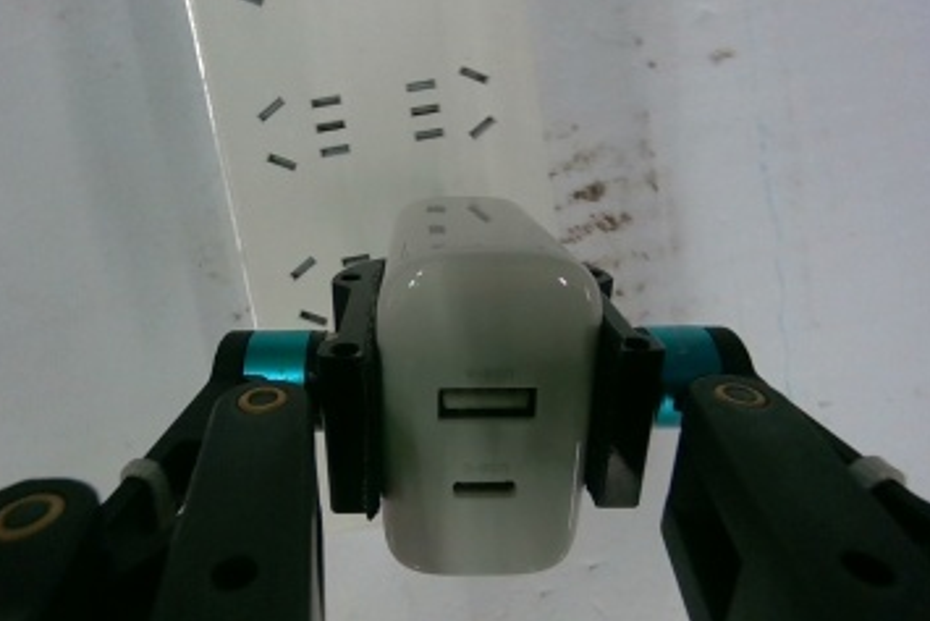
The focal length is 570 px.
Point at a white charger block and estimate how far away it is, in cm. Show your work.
Position in the image: (491, 297)
Opposite edges: (383, 385), (590, 385)
Size in the image = 590 − 383 = 207 px
Real size ≈ 3.1 cm
Distance from the camera = focal length × real size / size in the image = 570 × 3.1 / 207 = 8.5 cm
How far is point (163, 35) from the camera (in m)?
0.169
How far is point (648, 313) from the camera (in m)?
0.189
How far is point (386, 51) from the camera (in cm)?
14.7
